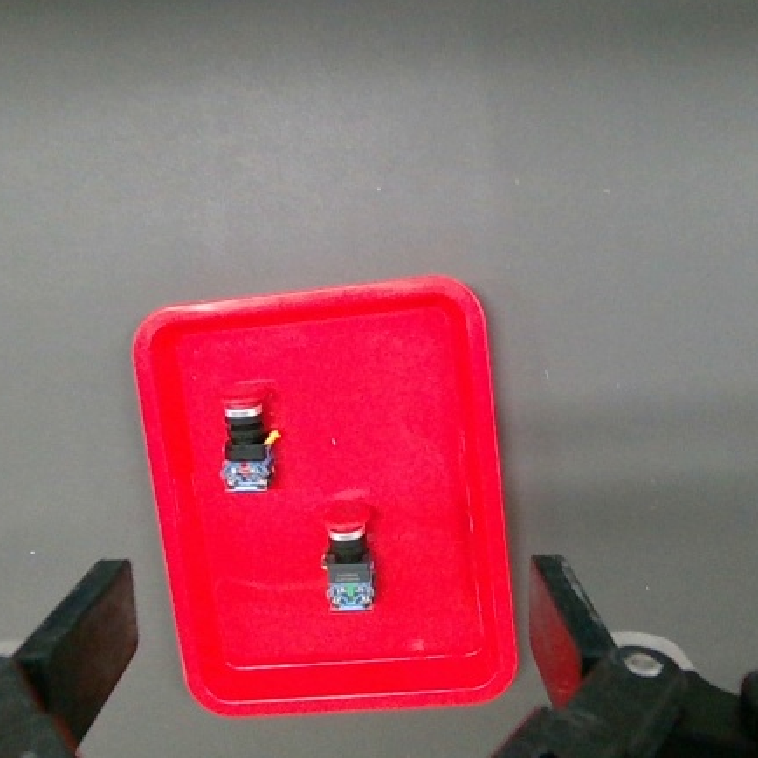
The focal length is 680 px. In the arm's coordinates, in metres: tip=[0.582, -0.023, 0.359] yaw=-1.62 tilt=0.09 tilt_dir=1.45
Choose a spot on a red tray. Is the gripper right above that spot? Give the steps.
Red tray: at (374, 372)
Going straight down, the gripper lands at: (407, 388)
Gap right in the image ~ -0.026 m
Gap up in the image ~ 0.013 m
Image right, in the arm's axes = (cos(yaw), sin(yaw)) = (cos(-1.62), sin(-1.62)) = (-0.049, -0.999)
Image up, in the arm's axes = (-sin(yaw), cos(yaw)) = (0.999, -0.049)
Move = gap right * image right + gap up * image up = -0.026 * (-0.049, -0.999) + 0.013 * (0.999, -0.049) = (0.014, 0.025) m
New position = tip + move = (0.582, -0.023) + (0.014, 0.025) = (0.596, 0.002) m
Length of the move = sqrt(0.014**2 + 0.025**2) = 0.029 m
Lined up (within 0.02 m)? 0.029 >= 0.02, so no
